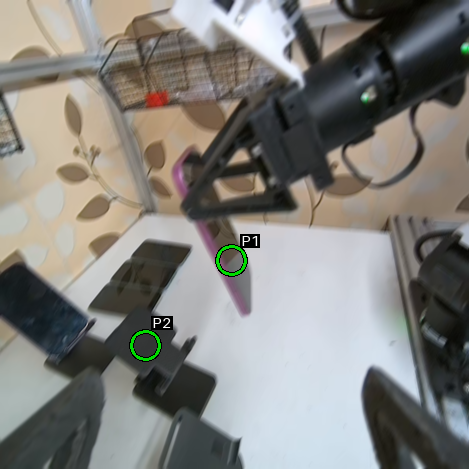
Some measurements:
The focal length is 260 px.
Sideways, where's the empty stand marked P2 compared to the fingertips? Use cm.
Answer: Left: 11 cm
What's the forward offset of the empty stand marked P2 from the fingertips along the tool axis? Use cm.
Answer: 19 cm
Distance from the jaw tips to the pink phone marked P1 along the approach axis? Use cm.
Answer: 13 cm
